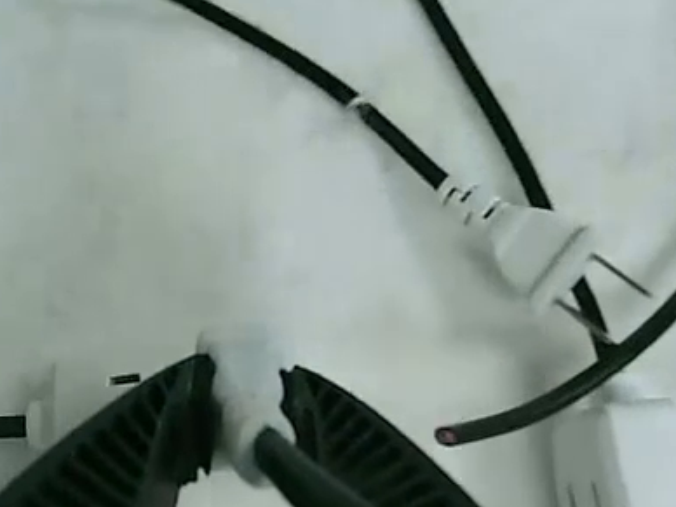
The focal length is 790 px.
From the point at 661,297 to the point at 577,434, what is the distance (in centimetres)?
4.7

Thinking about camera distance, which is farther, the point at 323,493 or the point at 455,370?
the point at 455,370

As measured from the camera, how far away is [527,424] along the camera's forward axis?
182mm

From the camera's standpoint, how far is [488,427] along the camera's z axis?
0.604 feet

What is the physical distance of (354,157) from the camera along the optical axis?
0.22 m

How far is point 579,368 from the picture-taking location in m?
0.20

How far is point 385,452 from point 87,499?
0.131 ft

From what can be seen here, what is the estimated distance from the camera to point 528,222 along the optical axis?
19.4 cm

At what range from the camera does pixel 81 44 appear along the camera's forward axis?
9.08 inches

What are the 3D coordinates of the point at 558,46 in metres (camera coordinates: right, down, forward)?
(0.061, -0.058, 0.231)

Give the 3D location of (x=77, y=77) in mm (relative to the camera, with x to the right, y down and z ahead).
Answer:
(-76, -51, 226)

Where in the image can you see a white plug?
(237, 377)

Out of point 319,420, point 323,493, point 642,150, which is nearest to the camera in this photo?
point 323,493

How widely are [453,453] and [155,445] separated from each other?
0.334 feet

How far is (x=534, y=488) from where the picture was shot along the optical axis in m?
0.19

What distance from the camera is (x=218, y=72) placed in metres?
0.23

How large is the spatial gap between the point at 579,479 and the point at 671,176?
86mm

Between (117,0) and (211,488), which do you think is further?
(117,0)
